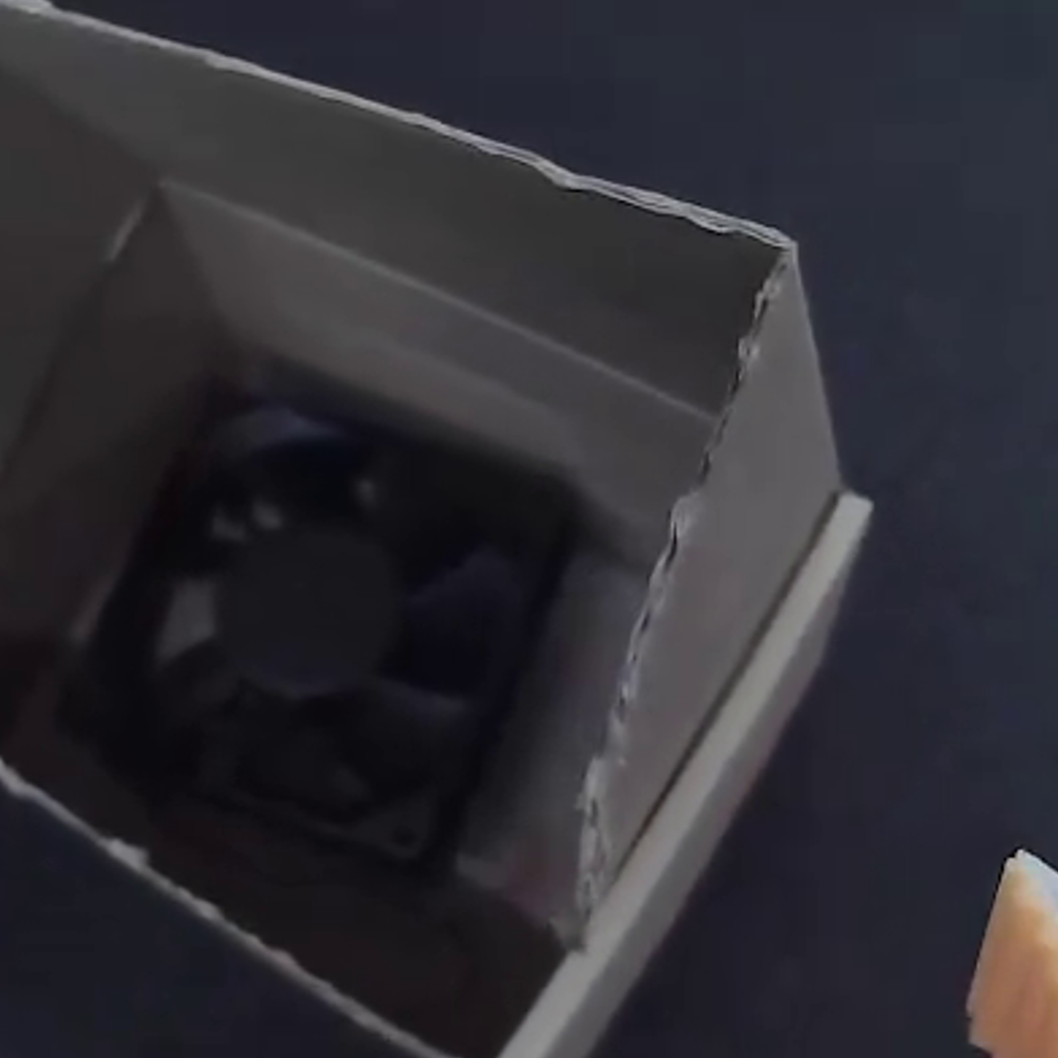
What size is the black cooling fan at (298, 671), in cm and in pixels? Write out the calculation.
Actual size ≈ 9.7 cm
Edges: (242, 814), (391, 439)
Apparent size = sqrt((391 - 242)^2 + (814 - 439)^2) = 404 px
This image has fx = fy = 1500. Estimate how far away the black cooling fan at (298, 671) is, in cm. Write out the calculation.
Distance from the camera = focal length * actual size / apparent size = 1500 * 9.7 / 404 = 36.0 cm
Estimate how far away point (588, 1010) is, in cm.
26.7
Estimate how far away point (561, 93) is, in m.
0.435
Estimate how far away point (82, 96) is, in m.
0.258
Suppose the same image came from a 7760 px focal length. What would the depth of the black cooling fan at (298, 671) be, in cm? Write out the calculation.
Distance from the camera = focal length * actual size / apparent size = 7760 * 9.7 / 404 = 186.3 cm
